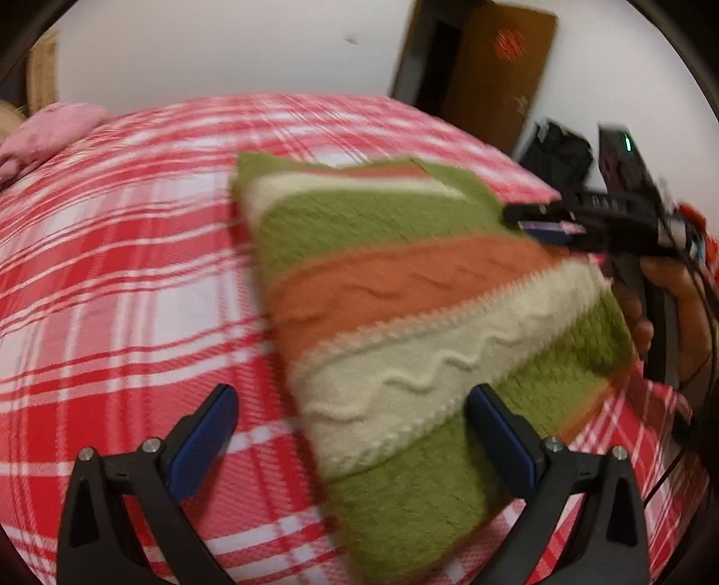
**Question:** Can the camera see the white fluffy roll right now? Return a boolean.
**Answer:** false

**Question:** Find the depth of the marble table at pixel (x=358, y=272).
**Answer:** I don't see any marble table in this image.

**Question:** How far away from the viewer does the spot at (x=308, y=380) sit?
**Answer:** 9.6 cm

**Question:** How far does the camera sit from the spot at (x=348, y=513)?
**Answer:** 7.4 cm

